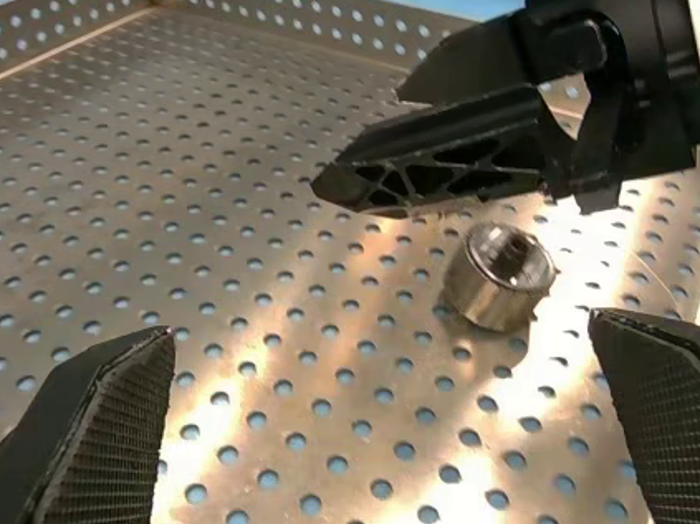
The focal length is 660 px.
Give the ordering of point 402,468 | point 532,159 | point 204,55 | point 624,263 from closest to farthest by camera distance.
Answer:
1. point 532,159
2. point 402,468
3. point 624,263
4. point 204,55

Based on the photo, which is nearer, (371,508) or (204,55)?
(371,508)

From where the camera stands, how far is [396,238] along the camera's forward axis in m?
0.28

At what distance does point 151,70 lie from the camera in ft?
1.25

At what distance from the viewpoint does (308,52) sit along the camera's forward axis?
407 mm

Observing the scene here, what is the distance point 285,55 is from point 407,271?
20.4 centimetres

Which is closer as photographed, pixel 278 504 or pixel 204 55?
pixel 278 504

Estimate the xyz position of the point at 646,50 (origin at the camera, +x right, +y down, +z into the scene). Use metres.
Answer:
(0.068, -0.049, 0.152)

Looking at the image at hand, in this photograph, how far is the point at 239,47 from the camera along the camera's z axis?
1.343 feet

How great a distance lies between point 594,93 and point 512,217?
127 millimetres

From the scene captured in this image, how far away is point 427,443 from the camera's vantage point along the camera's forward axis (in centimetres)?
20.1

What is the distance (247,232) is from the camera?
10.84 inches

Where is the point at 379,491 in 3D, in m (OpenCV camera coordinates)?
(0.009, 0.066, 0.190)

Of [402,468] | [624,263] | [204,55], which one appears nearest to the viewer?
[402,468]

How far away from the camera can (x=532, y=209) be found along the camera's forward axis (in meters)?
0.29

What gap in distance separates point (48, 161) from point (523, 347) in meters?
0.23

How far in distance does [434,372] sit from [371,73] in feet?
0.74

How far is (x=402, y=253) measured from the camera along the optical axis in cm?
26.7

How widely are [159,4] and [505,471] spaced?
39.9 centimetres

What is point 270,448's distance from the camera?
196 mm

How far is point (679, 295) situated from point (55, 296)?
0.24 m

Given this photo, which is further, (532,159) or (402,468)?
(402,468)

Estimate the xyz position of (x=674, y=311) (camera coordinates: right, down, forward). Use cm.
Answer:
(12.1, 1.9, 25.0)
